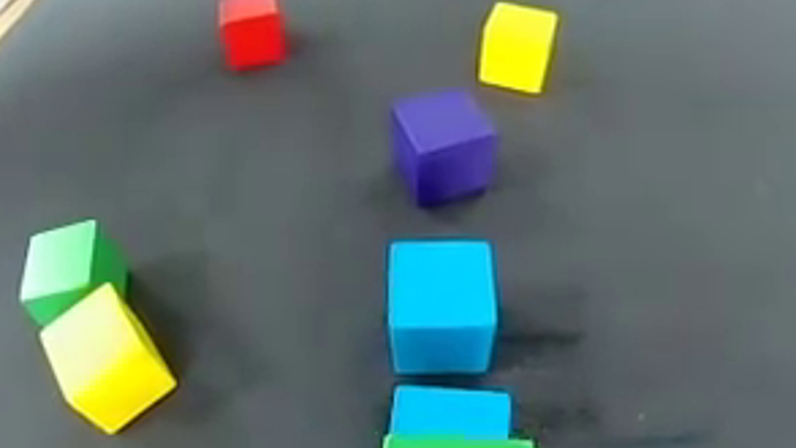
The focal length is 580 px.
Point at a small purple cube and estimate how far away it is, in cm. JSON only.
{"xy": [444, 134], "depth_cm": 20.0}
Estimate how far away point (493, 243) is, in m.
0.211
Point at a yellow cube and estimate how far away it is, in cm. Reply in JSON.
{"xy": [107, 365], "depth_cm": 14.1}
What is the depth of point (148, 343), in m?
0.163
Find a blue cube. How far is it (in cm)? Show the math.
Position in the image: (438, 278)
Edges: (389, 308), (495, 308)
Apparent size = 495 - 389 = 106 px
Real size ≈ 3.0 cm
Distance = focal length × real size / apparent size = 580 × 3.0 / 106 = 16.4 cm
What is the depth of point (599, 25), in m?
0.305
